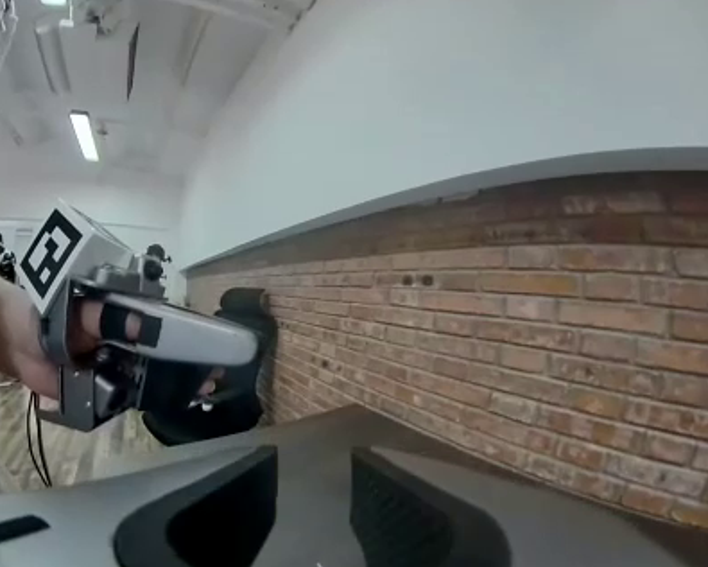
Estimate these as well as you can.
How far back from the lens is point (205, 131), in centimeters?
Its depth is about 293.5 centimeters.
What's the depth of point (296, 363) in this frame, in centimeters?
That's 126.1 centimeters.
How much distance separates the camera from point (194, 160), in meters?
It's roughly 3.485 meters from the lens.
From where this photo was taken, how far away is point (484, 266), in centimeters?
66.0 centimeters, roughly.
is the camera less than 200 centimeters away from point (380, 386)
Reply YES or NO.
YES.
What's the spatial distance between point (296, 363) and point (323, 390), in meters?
Best guess: 0.243 meters.
